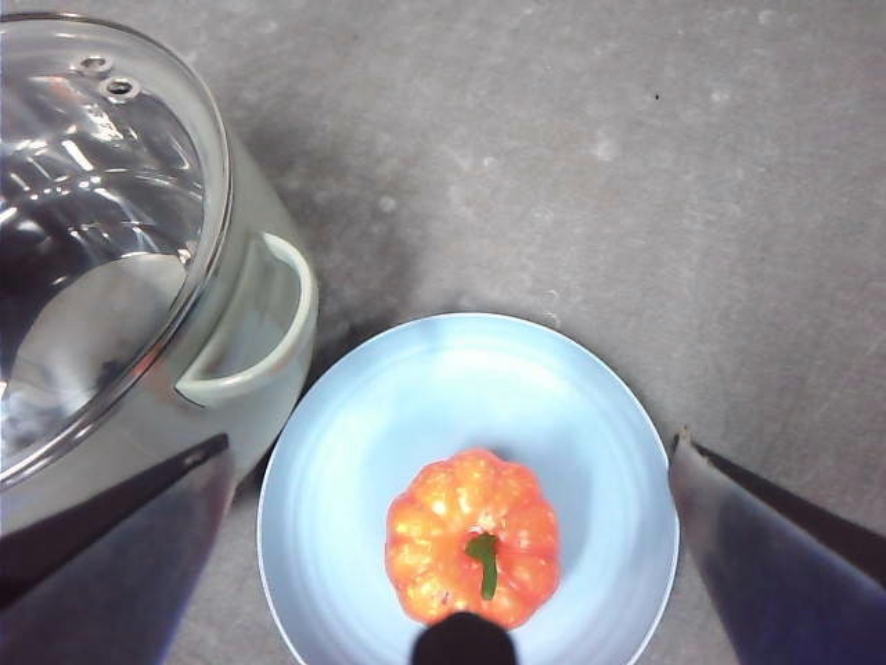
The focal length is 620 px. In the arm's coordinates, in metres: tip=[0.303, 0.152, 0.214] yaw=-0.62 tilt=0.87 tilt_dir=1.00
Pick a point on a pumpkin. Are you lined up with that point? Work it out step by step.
Pumpkin: pixel (472, 534)
Going straight down, the gripper lands at: (471, 555)
Gap right in the picture ≈ 0.000 m
Gap up in the picture ≈ 0.009 m
Picture right, in the arm's axes = (cos(yaw), sin(yaw)) = (cos(-0.62), sin(-0.62)) = (0.814, -0.581)
Picture up, in the arm's axes = (-sin(yaw), cos(yaw)) = (0.581, 0.814)
Move = gap right * picture right + gap up * picture up = 0.000 * (0.814, -0.581) + 0.009 * (0.581, 0.814) = (0.005, 0.007) m
Goal = tip + move = (0.303, 0.152) + (0.005, 0.007) = (0.308, 0.159) m
Length of the move = sqrt(0.005^2 + 0.007^2) = 0.009 m
Lined up (within 0.02 m)? 0.009 < 0.02, so yes
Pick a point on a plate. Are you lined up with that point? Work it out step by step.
Plate: pixel (457, 373)
Going straight down, the gripper lands at: (471, 555)
Gap right in the picture ≈ -0.008 m
Gap up in the picture ≈ 0.105 m
Picture right, in the arm's axes = (cos(yaw), sin(yaw)) = (cos(-0.62), sin(-0.62)) = (0.814, -0.581)
Picture up, in the arm's axes = (-sin(yaw), cos(yaw)) = (0.581, 0.814)
Move = gap right * picture right + gap up * picture up = -0.008 * (0.814, -0.581) + 0.105 * (0.581, 0.814) = (0.054, 0.090) m
Goal = tip + move = (0.303, 0.152) + (0.054, 0.090) = (0.357, 0.242) m
Length of the move = sqrt(0.054^2 + 0.090^2) = 0.105 m
Lined up (within 0.02 m)? 0.105 >= 0.02, so no
